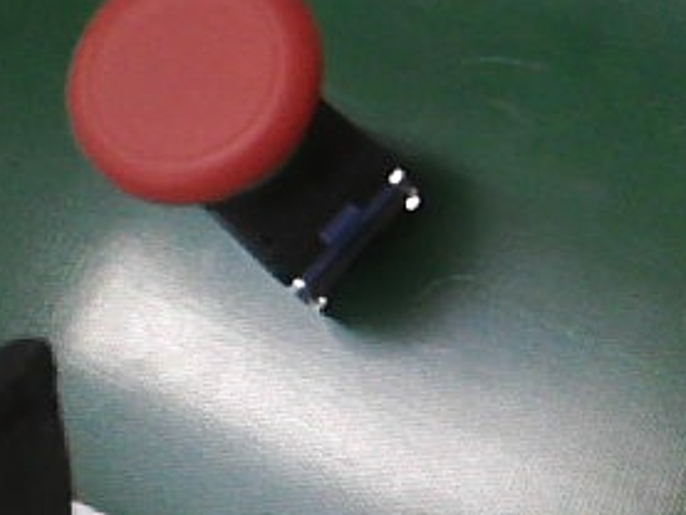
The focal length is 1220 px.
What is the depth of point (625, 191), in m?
0.23
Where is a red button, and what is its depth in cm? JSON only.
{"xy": [199, 65], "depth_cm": 16.1}
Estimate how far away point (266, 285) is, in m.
0.23
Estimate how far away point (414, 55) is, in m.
0.25
